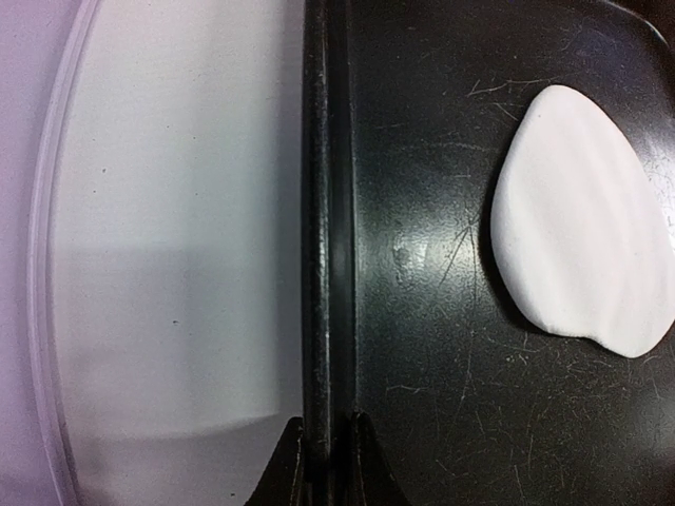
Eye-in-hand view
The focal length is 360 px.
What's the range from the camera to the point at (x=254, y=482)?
0.098 meters
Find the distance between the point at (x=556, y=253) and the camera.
0.106 meters
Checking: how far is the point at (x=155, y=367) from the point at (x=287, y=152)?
0.080 meters
